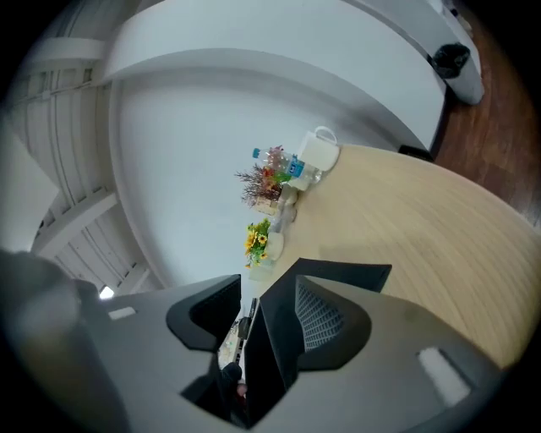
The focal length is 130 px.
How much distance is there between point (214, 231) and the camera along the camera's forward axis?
46.15 inches

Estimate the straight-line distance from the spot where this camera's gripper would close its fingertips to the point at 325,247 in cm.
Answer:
18.6

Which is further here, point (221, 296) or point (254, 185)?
point (254, 185)

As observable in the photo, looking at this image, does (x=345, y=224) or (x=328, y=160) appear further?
(x=328, y=160)

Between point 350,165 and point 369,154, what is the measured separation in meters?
0.056

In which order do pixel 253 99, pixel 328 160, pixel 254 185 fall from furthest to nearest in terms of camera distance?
pixel 253 99
pixel 254 185
pixel 328 160

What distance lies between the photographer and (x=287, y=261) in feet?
1.424

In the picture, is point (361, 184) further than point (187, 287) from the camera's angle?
Yes

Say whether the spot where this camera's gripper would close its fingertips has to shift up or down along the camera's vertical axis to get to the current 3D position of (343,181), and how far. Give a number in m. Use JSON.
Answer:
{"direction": "up", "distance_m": 0.126}

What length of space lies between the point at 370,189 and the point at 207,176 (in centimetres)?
101.4

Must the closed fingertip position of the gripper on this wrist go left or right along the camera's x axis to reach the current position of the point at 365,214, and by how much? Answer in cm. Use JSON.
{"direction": "right", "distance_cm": 15.0}

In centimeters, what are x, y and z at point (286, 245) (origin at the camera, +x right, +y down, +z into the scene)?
(6.4, 12.5, 50.8)

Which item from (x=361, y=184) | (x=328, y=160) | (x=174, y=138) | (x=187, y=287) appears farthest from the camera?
(x=174, y=138)

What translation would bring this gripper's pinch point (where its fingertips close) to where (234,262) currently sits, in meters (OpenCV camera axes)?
(-0.420, 0.502, 1.301)

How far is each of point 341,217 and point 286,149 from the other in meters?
0.696

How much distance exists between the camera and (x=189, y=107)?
0.638 metres

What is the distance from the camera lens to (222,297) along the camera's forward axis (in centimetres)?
7.8

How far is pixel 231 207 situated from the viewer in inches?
40.32

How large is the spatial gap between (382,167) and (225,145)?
894 mm

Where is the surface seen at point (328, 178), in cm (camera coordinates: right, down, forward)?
(15.9, -10.3, 33.0)

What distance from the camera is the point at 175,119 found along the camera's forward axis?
26.62 inches

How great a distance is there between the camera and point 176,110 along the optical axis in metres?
0.639

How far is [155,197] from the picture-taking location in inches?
41.21

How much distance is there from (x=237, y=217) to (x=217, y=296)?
1.029 meters

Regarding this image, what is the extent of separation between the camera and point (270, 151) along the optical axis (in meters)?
0.383

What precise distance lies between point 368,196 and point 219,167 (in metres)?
0.931

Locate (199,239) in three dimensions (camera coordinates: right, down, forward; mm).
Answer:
(-774, 269, 1270)
